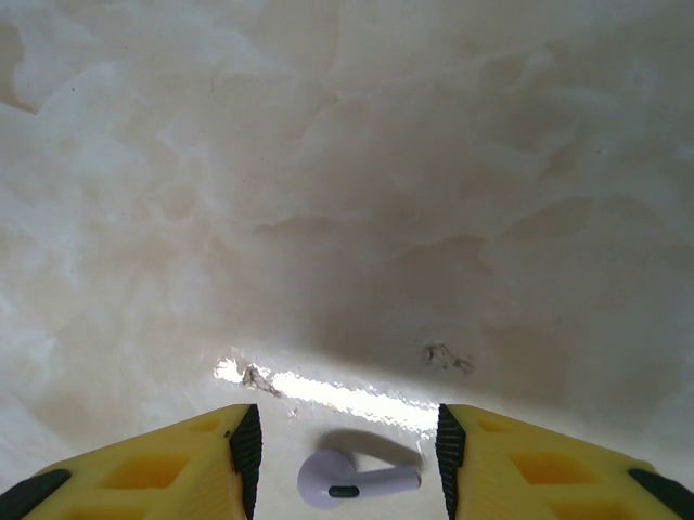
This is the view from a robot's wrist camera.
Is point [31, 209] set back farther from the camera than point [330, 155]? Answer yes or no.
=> yes
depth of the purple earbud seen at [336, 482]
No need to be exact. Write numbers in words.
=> eleven centimetres
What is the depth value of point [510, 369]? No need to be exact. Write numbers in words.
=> ten centimetres
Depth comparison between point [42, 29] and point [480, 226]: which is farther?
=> point [42, 29]
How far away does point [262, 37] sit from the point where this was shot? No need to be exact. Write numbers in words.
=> eleven centimetres
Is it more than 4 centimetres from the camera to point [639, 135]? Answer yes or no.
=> yes
